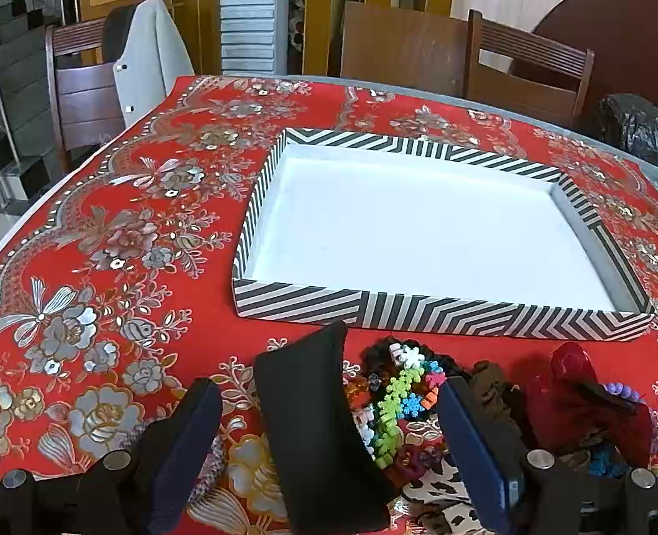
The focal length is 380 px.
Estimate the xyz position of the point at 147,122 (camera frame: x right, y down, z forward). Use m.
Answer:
(-0.266, -0.216, 0.491)

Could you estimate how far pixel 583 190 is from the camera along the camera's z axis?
437 mm

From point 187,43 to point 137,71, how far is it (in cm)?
28.1

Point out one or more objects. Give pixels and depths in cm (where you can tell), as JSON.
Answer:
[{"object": "bright flower-bead band", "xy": [396, 395]}, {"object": "wide black cuff", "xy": [318, 438], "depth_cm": 15.9}]

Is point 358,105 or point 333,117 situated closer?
point 333,117

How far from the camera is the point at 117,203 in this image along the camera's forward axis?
34.0 cm

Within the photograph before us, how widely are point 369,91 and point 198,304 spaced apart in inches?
18.64

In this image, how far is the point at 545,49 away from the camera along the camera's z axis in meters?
0.802

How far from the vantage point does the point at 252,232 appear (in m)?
0.278

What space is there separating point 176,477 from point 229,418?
0.131 metres

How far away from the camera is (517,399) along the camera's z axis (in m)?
0.188

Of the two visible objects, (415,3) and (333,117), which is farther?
(415,3)

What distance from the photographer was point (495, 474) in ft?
0.218

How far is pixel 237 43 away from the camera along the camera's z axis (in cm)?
105.8

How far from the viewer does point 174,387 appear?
208 millimetres

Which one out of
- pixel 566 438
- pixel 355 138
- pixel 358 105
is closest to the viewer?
pixel 566 438

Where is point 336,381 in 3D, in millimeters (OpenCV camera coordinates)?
(4, 54, 178)

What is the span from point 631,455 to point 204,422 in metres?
0.236
